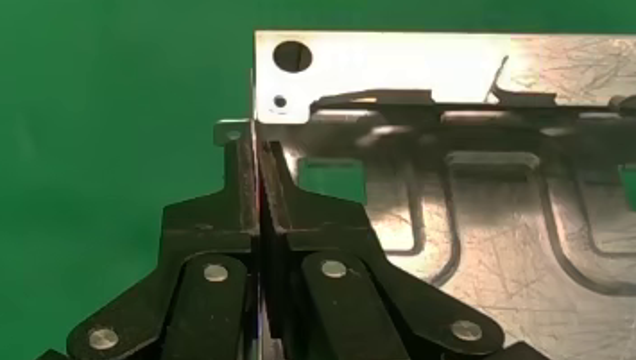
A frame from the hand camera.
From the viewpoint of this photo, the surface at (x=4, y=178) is 0.285 metres away.
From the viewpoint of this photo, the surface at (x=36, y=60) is 0.296 metres away.
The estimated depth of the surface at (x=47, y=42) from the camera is 0.298 metres.
